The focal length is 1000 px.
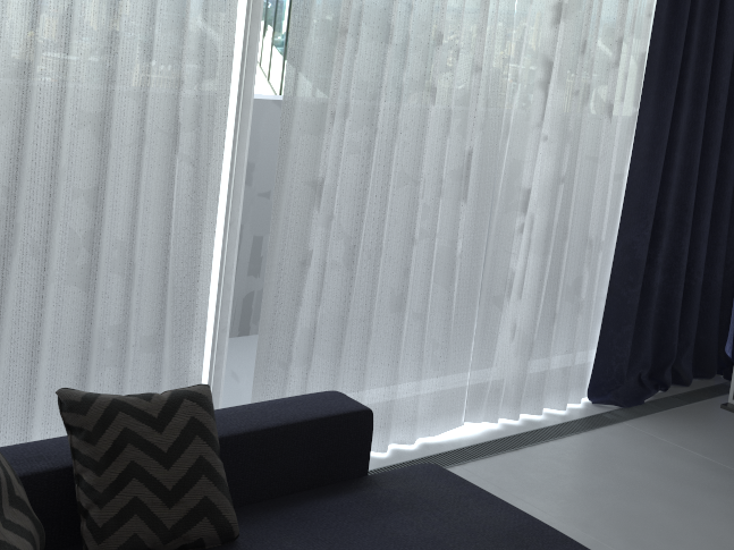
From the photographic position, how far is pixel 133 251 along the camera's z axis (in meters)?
3.07

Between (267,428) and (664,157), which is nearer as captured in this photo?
(267,428)

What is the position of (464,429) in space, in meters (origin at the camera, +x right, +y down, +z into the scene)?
(0.40, 0.64, 4.37)

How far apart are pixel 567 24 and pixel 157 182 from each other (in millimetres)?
2018

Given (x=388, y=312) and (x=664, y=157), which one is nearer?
(x=388, y=312)

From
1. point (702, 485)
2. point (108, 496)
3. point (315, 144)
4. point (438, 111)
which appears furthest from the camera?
point (702, 485)

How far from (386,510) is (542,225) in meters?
1.90

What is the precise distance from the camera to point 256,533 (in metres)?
2.57

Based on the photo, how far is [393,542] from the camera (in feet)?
8.60

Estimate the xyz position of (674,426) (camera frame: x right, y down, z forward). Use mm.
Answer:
(1376, 669, 4747)

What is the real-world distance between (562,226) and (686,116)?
98 cm

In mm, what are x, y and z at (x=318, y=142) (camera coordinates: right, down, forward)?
(-164, -448, 3370)

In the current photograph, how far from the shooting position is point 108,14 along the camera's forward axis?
279 centimetres

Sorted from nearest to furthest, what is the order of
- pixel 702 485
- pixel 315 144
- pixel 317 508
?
pixel 317 508 < pixel 315 144 < pixel 702 485

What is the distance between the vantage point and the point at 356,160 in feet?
11.6

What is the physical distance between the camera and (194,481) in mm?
2425

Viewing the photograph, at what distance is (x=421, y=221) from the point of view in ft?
12.7

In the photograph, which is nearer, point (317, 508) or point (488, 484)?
point (317, 508)

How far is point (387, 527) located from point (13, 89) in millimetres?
1545

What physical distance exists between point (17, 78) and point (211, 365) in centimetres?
127

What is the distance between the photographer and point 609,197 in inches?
182

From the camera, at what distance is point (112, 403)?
94.2 inches

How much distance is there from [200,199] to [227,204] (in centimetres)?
19
